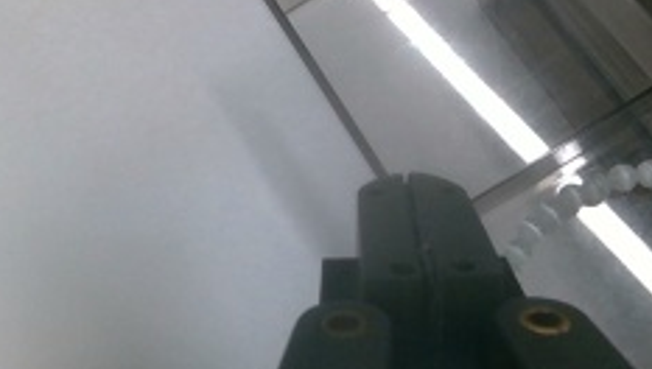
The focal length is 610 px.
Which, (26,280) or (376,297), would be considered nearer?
(376,297)

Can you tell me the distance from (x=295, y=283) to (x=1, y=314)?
0.109 meters

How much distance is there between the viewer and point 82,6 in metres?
0.259

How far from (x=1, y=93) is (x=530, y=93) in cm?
20.9

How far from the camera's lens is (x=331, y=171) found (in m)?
0.217

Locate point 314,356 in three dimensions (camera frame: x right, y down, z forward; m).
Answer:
(-0.001, 0.019, 0.067)

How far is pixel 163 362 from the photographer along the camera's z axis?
8.21 inches

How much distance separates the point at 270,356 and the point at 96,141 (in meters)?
0.108

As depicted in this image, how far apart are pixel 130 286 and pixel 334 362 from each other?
0.169 meters

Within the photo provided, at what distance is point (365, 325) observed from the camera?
0.072 metres

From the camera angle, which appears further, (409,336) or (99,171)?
(99,171)

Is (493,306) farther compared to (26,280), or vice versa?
(26,280)

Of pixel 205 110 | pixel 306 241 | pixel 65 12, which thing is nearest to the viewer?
pixel 306 241

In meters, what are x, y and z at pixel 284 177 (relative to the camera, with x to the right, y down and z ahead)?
(-0.015, -0.003, 0.220)

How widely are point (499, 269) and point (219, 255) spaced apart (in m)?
0.151

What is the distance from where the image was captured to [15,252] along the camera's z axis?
0.231 metres

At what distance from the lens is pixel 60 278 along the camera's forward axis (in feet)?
0.736

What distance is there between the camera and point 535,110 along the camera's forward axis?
0.210m

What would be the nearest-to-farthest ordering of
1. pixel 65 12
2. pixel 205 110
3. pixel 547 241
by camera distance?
pixel 547 241 < pixel 205 110 < pixel 65 12

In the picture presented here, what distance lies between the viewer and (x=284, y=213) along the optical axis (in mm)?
216

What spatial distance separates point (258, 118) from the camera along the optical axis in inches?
9.01

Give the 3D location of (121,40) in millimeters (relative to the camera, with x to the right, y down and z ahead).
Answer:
(-83, -59, 250)

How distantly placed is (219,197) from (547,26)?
0.125 m
